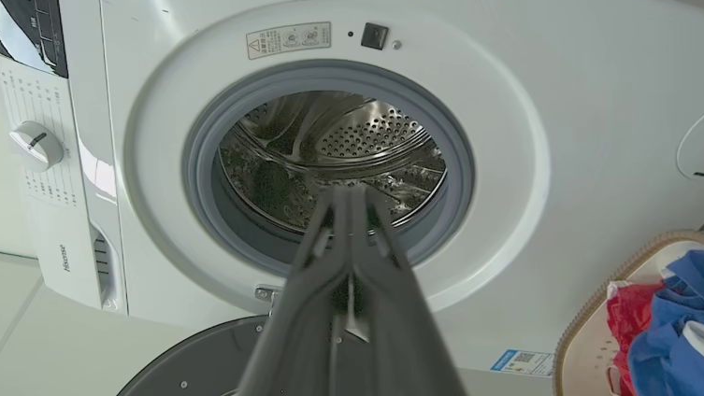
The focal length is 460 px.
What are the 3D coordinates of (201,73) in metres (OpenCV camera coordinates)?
(-0.150, -0.125, 0.452)

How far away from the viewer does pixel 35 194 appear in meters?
0.565

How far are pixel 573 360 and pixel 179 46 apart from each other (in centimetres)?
60.1

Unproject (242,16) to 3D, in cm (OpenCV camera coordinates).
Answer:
(-10.0, -16.5, 41.0)

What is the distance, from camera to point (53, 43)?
424 millimetres

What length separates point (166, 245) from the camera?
2.013 ft

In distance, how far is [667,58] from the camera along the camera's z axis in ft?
1.386

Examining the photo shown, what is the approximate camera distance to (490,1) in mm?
387

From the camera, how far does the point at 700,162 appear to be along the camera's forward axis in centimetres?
50.3

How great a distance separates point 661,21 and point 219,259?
571mm

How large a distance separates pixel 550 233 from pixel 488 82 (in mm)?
222

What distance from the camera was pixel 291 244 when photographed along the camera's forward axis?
0.692 meters

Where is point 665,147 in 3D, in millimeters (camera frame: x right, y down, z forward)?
(331, -54, 489)

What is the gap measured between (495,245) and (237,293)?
37.0 cm

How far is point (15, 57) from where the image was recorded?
44.3 cm

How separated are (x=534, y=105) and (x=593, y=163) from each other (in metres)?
0.110

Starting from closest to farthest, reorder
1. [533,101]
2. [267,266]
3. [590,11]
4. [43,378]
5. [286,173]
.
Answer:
1. [590,11]
2. [533,101]
3. [267,266]
4. [286,173]
5. [43,378]

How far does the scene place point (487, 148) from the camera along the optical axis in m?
0.512

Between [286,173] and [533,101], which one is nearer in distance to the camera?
[533,101]

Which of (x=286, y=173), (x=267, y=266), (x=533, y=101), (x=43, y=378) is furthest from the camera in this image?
(x=43, y=378)

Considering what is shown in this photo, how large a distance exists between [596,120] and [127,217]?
21.45 inches

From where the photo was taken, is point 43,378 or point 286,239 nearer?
point 286,239
